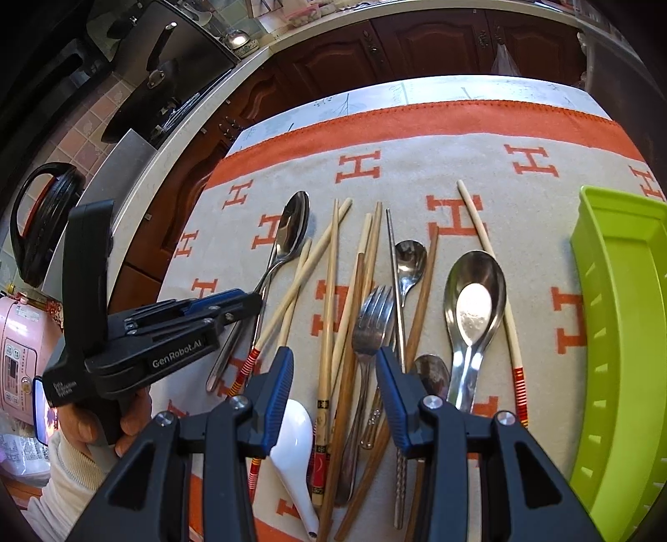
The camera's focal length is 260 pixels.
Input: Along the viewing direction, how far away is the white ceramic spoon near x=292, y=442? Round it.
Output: 0.15 meters.
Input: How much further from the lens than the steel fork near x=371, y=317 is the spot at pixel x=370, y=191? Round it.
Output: 0.06 meters.
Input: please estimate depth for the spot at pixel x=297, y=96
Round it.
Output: 0.75 meters.
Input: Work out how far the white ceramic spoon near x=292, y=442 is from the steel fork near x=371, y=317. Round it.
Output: 0.10 meters.
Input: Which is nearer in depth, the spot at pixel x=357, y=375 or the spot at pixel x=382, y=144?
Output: The spot at pixel x=357, y=375.
